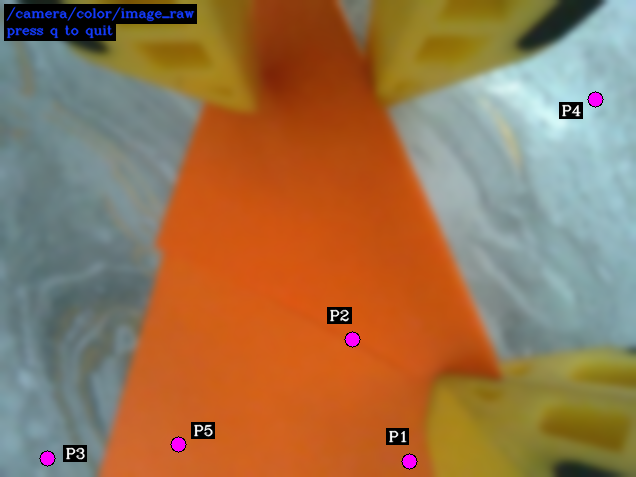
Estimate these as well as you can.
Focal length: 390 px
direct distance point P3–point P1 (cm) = 10
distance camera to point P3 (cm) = 11
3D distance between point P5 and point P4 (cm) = 15
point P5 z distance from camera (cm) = 11
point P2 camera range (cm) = 10
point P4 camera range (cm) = 10
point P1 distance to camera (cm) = 10
